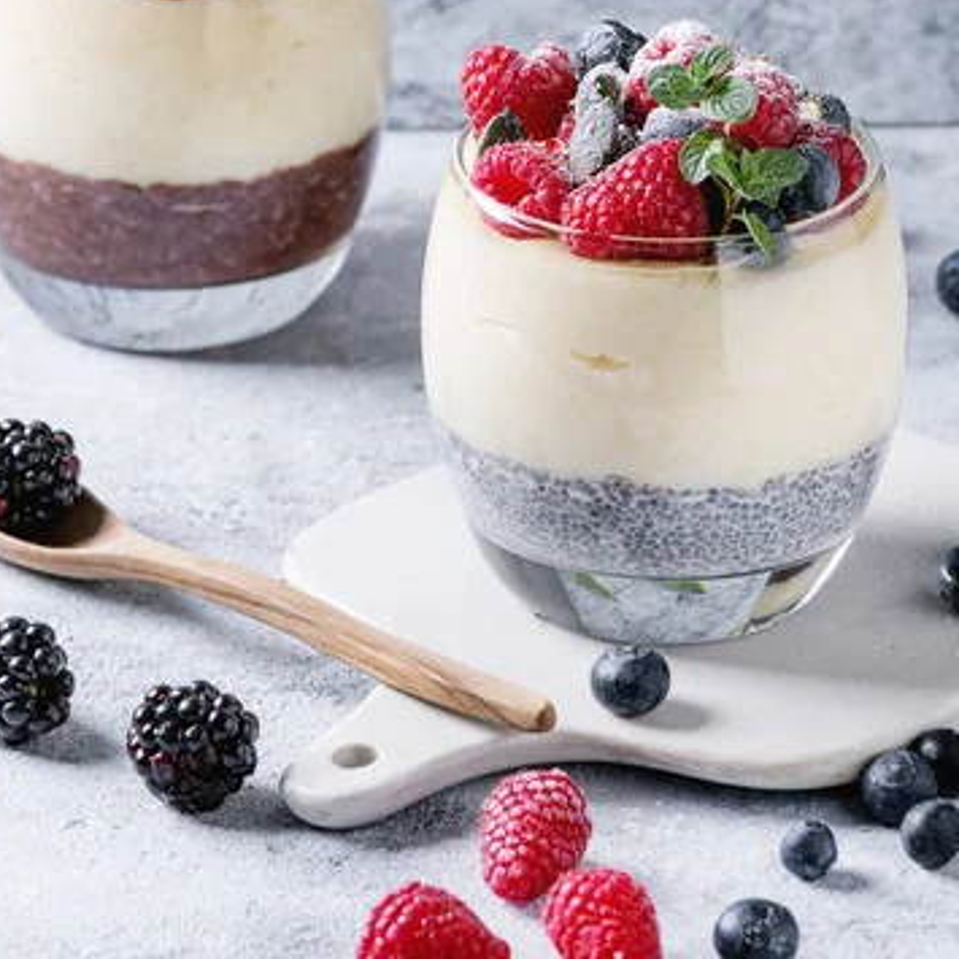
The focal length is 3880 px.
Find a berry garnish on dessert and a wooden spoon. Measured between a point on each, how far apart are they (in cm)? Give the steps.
Berry garnish on dessert: pixel (668, 144), depth ≈ 64.4 cm
Wooden spoon: pixel (252, 595), depth ≈ 68.9 cm
Difference across the image ≈ 10.7 cm
Depth difference = 68.9 - 64.4 = 4.5 cm
Straight-line distance = √(difference across the image² + depth difference²) = √(10.7² + 4.5²) = 11.6 cm
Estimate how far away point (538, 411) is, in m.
0.662
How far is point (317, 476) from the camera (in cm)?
75.4
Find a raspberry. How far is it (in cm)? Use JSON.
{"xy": [636, 206], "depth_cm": 64.3}
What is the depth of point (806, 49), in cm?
90.8
